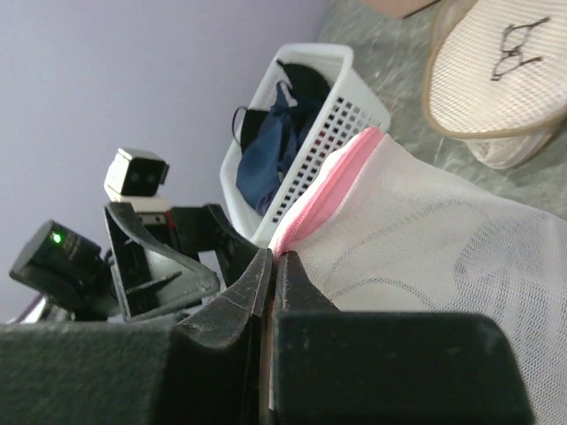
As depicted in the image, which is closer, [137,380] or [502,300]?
[137,380]

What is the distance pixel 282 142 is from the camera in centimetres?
54.2

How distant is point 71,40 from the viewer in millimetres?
714

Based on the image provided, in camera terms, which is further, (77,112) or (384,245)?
(77,112)

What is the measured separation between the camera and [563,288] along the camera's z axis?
0.168m

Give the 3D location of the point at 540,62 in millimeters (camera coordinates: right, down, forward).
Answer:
(192, -112, 277)

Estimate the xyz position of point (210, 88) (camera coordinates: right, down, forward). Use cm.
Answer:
(-15.4, -26.0, 81.3)

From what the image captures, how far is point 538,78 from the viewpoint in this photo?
273mm

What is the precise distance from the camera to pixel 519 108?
27.6cm

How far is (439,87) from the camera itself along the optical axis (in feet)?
1.180

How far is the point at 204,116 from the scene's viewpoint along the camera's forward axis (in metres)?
0.814

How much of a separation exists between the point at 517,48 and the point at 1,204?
31.86 inches

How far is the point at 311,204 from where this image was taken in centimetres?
15.0

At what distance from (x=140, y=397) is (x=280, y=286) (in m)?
0.073

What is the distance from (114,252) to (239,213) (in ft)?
0.848

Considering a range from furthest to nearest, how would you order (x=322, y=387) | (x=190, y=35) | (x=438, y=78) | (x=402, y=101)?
(x=190, y=35), (x=402, y=101), (x=438, y=78), (x=322, y=387)

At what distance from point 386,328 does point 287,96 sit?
615 millimetres

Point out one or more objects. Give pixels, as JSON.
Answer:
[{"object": "mesh", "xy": [462, 266]}]
